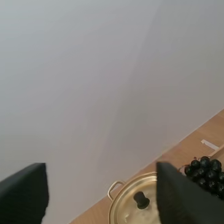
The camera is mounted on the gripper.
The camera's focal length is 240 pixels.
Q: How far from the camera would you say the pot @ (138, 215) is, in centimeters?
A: 46.1cm
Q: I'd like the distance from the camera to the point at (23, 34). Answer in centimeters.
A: 52.0cm
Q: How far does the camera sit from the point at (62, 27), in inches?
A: 21.2in
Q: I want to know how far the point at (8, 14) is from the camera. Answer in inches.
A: 19.8in
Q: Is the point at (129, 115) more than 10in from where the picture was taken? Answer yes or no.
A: yes
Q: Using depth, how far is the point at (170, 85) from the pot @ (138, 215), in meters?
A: 0.353m
